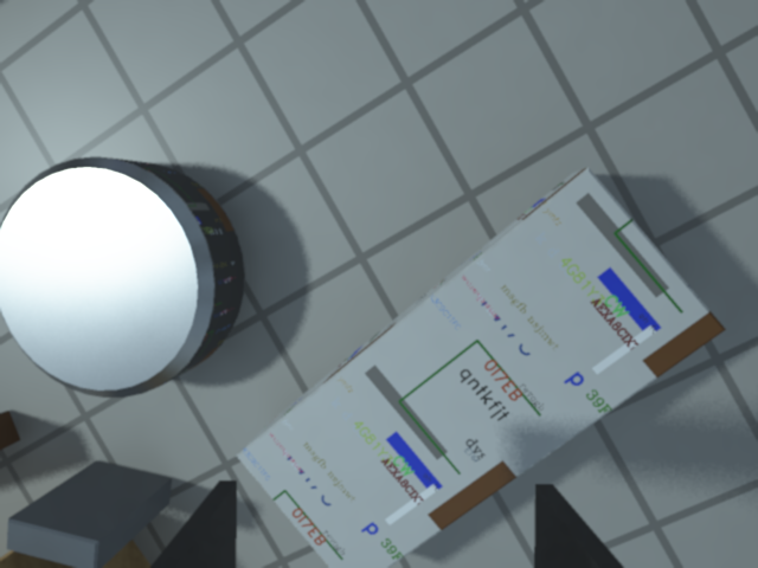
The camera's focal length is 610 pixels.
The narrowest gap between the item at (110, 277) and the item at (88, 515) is 1.6 inches.
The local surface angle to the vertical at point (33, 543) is 90°.
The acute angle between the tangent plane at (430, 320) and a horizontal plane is 0°.
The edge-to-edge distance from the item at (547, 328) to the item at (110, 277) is 1.4 inches.
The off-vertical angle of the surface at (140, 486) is 0°.
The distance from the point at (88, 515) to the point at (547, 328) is 6.8 inches.
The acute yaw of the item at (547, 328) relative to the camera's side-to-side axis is 41°.
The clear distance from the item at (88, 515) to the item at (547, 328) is 2.0 inches.
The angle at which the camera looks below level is 78°.
